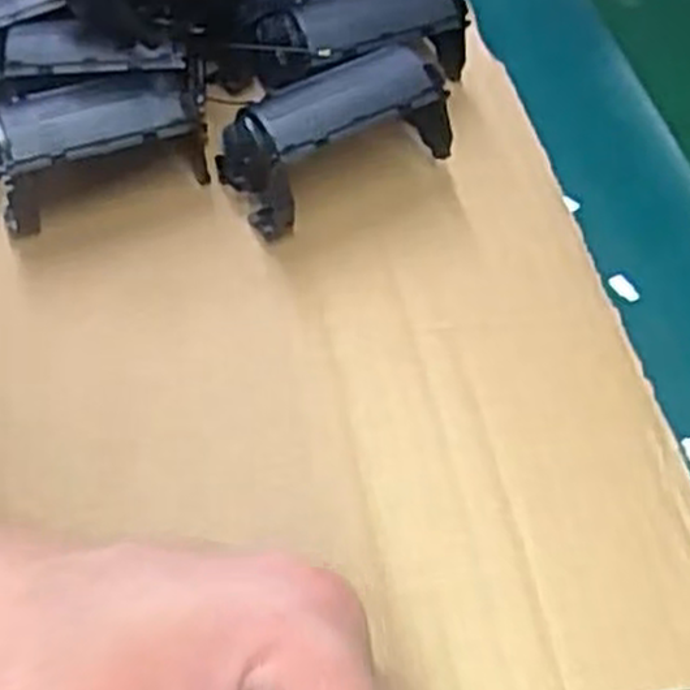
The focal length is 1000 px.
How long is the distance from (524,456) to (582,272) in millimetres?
73

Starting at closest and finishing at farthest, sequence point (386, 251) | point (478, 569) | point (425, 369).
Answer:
point (478, 569) → point (425, 369) → point (386, 251)

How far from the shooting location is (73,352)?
0.31 metres

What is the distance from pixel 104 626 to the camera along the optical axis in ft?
0.51

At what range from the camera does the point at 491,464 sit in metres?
0.28

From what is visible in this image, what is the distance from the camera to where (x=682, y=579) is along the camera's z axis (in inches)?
10.58

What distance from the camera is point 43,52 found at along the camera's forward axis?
1.081 ft

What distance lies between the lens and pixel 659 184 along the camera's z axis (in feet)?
1.17

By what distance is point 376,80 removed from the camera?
31.7 centimetres

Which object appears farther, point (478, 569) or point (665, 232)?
point (665, 232)

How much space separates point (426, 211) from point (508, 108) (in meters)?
0.06

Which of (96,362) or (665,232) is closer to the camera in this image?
(96,362)

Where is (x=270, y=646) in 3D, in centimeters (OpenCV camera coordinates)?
(-1.1, 4.6, 15.3)

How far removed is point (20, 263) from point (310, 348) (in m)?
0.11

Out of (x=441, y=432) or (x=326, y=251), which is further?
(x=326, y=251)

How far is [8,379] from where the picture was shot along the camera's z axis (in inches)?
11.94

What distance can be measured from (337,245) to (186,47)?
0.08 metres

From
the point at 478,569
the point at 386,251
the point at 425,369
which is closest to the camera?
the point at 478,569

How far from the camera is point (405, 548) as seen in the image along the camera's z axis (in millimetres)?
272

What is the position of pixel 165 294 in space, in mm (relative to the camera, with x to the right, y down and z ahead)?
(-58, -16, 321)

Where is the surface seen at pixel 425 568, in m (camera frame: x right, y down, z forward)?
(0.021, 0.059, 0.268)

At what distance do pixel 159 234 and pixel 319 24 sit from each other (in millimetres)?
93

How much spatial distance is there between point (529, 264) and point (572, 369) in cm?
4.4
